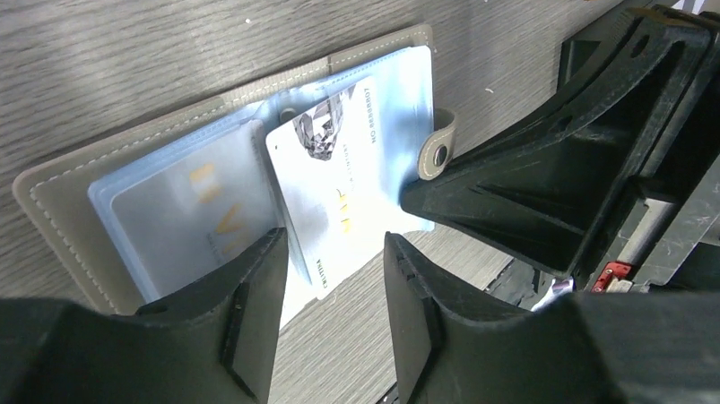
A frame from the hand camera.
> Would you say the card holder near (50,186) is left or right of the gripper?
Left
